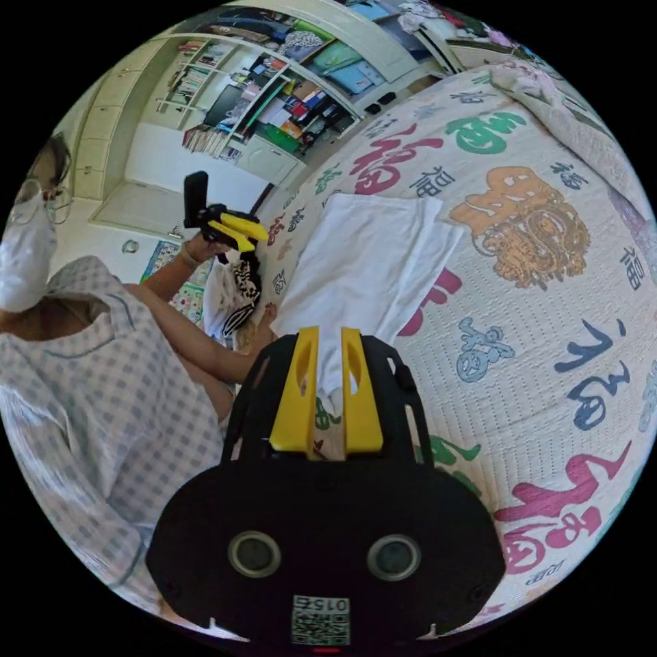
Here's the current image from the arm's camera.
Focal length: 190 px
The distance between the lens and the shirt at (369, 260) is thirty centimetres.
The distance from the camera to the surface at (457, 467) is sixteen centimetres.
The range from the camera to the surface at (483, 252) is eighteen centimetres.
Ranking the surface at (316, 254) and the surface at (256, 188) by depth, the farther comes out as the surface at (256, 188).
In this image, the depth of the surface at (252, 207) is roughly two hundred fifty-two centimetres.
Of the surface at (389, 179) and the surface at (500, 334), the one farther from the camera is the surface at (389, 179).
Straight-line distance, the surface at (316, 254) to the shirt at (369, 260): fifteen centimetres.
